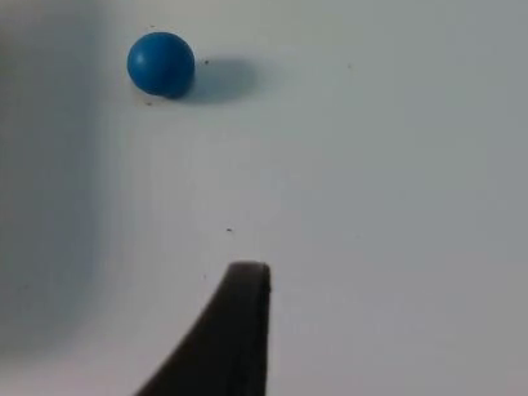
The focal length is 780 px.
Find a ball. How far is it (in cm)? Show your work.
Pixel: (161, 63)
Edge pixels: (126, 65), (195, 65)
Apparent size = 195 − 126 = 69 px
Physical size ≈ 4.3 cm
Depth = focal length × physical size ÷ apparent size = 780 × 4.3 ÷ 69 = 48.6 cm
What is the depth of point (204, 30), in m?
0.56
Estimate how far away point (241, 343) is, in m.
0.09
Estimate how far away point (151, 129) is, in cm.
50.7
